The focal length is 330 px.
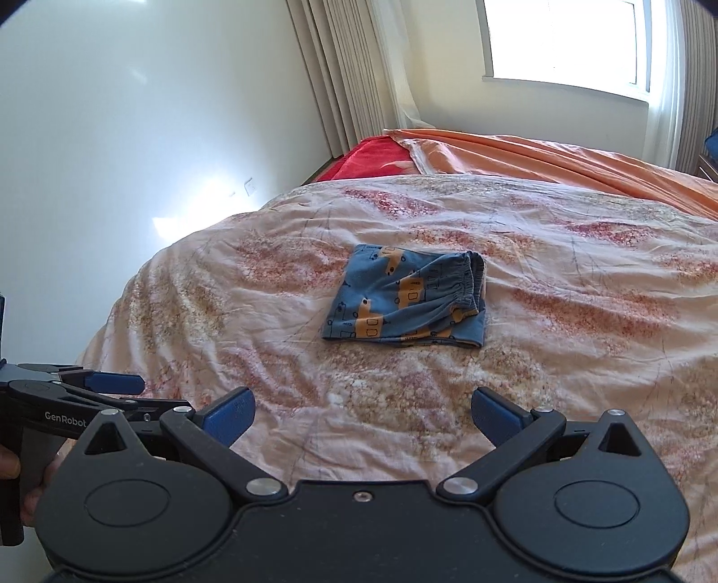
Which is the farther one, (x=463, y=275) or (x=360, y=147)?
(x=360, y=147)

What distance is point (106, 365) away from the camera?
532 millimetres

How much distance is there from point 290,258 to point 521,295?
41.8 cm

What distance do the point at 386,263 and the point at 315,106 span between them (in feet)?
7.96

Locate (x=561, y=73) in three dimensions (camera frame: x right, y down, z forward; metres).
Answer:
(1.559, -1.854, 1.793)

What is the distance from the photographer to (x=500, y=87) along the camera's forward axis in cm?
185.8

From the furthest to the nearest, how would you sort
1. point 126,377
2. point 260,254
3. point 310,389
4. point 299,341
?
point 260,254
point 299,341
point 310,389
point 126,377

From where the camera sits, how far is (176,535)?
40 mm

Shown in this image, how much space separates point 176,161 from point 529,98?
2.29m

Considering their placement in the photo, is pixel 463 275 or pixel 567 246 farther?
pixel 567 246

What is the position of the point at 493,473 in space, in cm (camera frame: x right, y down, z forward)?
(2.7, 3.4, 6.0)

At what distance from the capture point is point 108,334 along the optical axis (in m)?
0.58

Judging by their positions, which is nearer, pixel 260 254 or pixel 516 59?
pixel 260 254

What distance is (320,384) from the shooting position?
0.46 m

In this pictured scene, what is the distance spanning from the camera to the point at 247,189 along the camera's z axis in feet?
6.28

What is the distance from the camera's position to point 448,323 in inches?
18.52

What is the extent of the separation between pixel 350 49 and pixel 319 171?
1.05 metres

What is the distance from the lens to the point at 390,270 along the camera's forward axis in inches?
21.67

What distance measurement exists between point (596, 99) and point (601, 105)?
0.193 feet

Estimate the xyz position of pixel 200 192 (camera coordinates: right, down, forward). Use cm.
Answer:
(-88.1, -63.4, 158.9)

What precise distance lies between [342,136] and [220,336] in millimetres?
2474

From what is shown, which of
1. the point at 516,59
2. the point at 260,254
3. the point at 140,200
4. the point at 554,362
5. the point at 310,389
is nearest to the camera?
the point at 554,362

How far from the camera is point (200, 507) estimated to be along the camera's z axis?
0.156 feet
